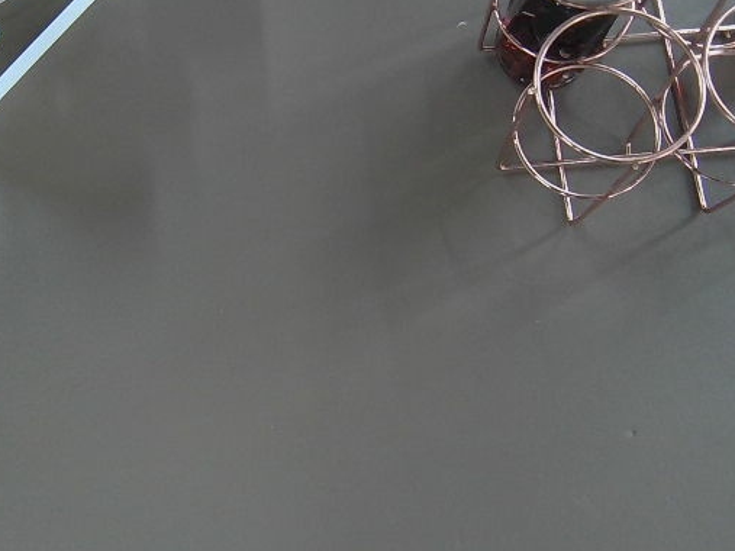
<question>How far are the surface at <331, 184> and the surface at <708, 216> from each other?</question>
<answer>~25.0 centimeters</answer>
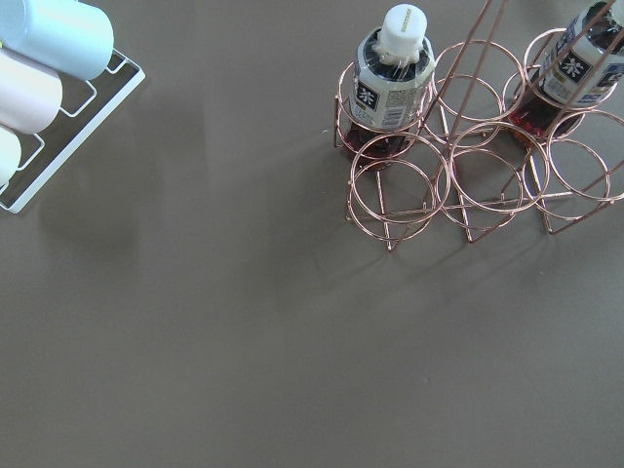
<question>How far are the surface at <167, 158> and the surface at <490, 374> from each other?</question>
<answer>~42.8 centimeters</answer>
